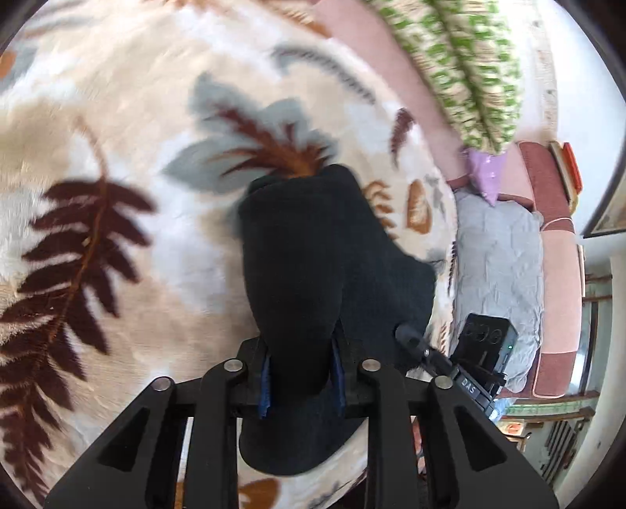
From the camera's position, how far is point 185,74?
0.360 feet

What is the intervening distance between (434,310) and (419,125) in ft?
1.329

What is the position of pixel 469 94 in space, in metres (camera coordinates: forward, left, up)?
(0.284, -0.309, 0.298)

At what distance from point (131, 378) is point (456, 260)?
0.745 m

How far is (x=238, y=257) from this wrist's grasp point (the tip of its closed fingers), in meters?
0.050

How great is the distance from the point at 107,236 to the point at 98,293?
0.026 m

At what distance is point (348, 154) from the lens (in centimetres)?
23.6

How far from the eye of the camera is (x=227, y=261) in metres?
0.130

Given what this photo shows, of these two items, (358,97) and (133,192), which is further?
(358,97)

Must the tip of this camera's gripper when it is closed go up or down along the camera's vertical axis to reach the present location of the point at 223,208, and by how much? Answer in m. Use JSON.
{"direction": "up", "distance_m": 0.062}

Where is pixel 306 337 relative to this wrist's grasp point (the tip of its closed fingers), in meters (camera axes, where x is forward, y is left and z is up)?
(-0.036, -0.002, 0.002)

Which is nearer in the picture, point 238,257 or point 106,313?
point 106,313

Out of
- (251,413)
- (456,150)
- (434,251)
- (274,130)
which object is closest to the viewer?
(251,413)

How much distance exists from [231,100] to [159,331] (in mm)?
151

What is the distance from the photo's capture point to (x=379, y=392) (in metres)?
0.064

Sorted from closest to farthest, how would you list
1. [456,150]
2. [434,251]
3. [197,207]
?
[197,207]
[434,251]
[456,150]

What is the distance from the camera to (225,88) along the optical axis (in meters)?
0.133

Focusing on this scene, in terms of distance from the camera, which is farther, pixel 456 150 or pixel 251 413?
pixel 456 150

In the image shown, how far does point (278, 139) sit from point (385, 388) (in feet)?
0.560

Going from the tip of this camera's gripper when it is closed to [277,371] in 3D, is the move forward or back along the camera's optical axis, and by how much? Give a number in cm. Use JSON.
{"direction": "back", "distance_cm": 3.8}

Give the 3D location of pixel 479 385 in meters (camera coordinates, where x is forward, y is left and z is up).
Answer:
(0.148, -0.159, -0.115)

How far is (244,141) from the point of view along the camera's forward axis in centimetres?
14.5

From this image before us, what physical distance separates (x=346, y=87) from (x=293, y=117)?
14.4 cm

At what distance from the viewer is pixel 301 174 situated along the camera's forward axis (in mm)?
182

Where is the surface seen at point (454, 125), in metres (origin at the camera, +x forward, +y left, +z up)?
(0.372, -0.322, 0.274)

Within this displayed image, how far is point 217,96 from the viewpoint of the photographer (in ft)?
0.424

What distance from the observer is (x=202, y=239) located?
0.393ft
